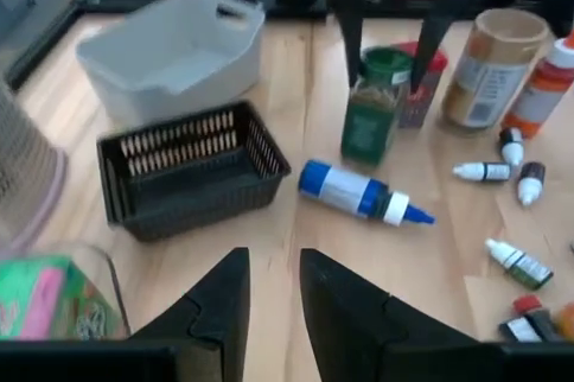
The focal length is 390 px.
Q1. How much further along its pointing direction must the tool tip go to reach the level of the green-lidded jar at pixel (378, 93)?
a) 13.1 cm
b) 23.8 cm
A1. b

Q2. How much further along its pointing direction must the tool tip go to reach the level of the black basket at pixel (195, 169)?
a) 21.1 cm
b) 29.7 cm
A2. b

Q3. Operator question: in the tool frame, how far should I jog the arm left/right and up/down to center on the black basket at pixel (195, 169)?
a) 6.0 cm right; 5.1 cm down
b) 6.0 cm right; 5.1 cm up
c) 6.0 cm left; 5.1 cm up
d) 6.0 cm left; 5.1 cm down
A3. d

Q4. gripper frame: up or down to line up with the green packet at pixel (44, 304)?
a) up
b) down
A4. b

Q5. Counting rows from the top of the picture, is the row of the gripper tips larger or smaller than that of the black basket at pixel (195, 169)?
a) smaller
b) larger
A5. b

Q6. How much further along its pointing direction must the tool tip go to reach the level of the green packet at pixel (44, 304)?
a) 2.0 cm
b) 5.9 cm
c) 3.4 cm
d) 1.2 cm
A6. b

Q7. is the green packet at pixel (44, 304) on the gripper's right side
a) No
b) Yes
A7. a

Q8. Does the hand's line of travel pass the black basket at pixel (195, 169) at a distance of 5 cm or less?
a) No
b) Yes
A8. a

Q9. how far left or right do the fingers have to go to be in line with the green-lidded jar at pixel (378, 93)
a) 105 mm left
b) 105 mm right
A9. b

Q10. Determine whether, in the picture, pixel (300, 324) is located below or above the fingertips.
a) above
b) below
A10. b

